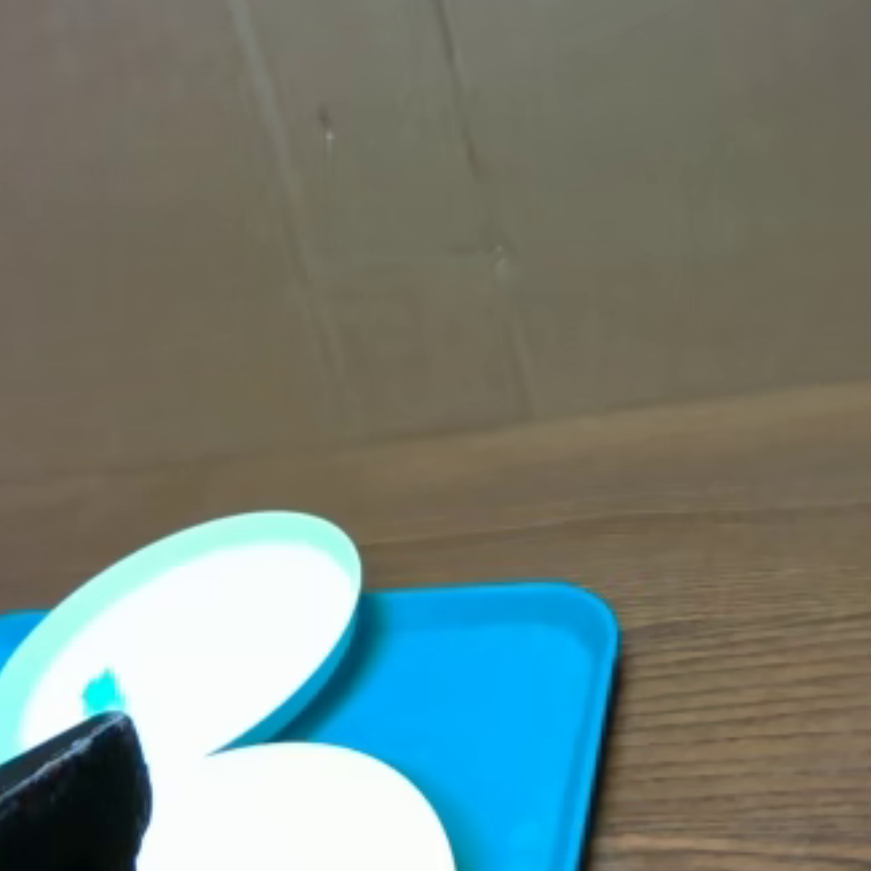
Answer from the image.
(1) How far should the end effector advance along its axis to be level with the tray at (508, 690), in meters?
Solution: 0.226
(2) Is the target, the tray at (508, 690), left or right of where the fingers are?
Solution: left
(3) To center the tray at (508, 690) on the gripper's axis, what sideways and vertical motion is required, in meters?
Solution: left 0.022, then down 0.181
